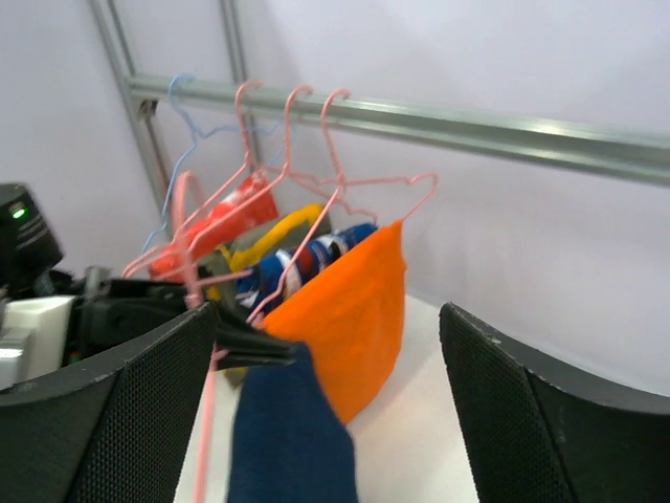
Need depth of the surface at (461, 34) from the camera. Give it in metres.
0.636 m
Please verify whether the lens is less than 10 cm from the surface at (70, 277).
no
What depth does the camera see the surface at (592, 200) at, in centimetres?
62.7 cm
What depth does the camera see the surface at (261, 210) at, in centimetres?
76.6 cm
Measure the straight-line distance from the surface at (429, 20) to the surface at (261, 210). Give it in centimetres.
42.8 cm
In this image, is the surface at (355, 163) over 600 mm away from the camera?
yes
